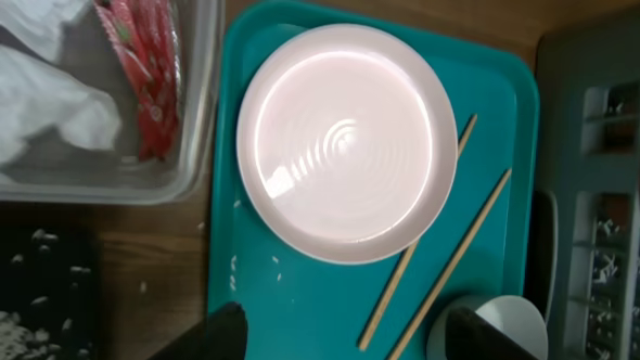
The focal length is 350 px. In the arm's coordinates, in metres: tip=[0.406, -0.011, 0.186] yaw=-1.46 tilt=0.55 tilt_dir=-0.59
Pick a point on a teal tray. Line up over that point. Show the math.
Teal tray: at (307, 298)
Where the gripper would land: (255, 228)
Error right in the picture ≈ 0.042 m
Error up in the picture ≈ -0.059 m
Picture right, in the arm's axes = (cos(yaw), sin(yaw)) = (cos(-1.46), sin(-1.46)) = (0.111, -0.994)
Picture up, in the arm's axes = (-sin(yaw), cos(yaw)) = (0.994, 0.111)
Move = error right × picture right + error up × picture up = 0.042 × (0.111, -0.994) + (-0.059) × (0.994, 0.111) = (-0.054, -0.048) m
New position = tip + move = (0.406, -0.011) + (-0.054, -0.048) = (0.352, -0.059) m
Length of the move = √((-0.054)² + (-0.048)²) = 0.072 m
Lined up before the move (within 0.02 m)? 0.072 ≥ 0.02, so no
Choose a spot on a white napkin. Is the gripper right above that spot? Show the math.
White napkin: at (47, 99)
Where the gripper would land: (255, 228)
Error right in the picture ≈ -0.113 m
Error up in the picture ≈ 0.079 m
Picture right, in the arm's axes = (cos(yaw), sin(yaw)) = (cos(-1.46), sin(-1.46)) = (0.111, -0.994)
Picture up, in the arm's axes = (-sin(yaw), cos(yaw)) = (0.994, 0.111)
Move = error right × picture right + error up × picture up = -0.113 × (0.111, -0.994) + 0.079 × (0.994, 0.111) = (0.066, 0.121) m
New position = tip + move = (0.406, -0.011) + (0.066, 0.121) = (0.472, 0.110) m
Length of the move = √(0.066² + 0.121²) = 0.138 m
Lined up (within 0.02 m)? 0.138 ≥ 0.02, so no
